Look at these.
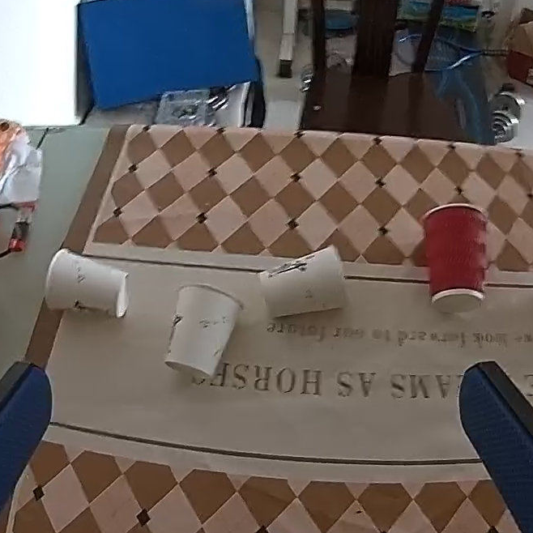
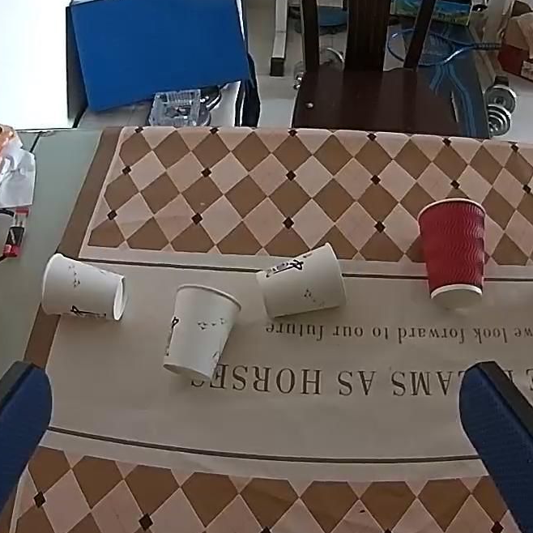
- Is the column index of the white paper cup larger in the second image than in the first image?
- yes
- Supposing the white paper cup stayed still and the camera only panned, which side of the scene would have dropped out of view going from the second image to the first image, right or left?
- left
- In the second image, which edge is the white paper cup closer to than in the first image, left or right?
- right
